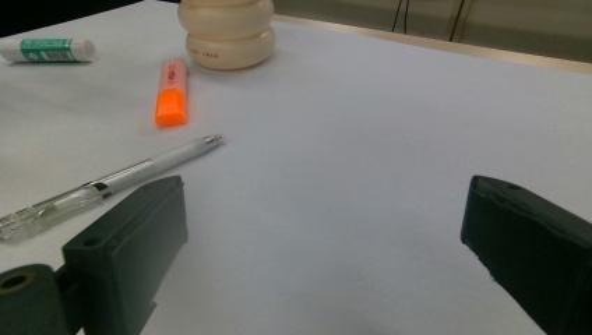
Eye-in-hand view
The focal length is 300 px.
Between the green label at <46, 49> and the highlighter at <172, 91>, the lens is nearest to the highlighter.
Of pixel <136, 48> and pixel <200, 189>, the shallower in depth is pixel <200, 189>.
The distance separating pixel <200, 189> and the green label at <46, 49> is roughly 307 millimetres.
The photo places pixel <293, 39> at a depth of 402 millimetres.
Checking pixel <412, 235> against pixel <49, 87>, the one with less depth is pixel <412, 235>.
Measured in 3D, the distance from pixel <136, 48> to the highlighter at <172, 91> is 179 millimetres.
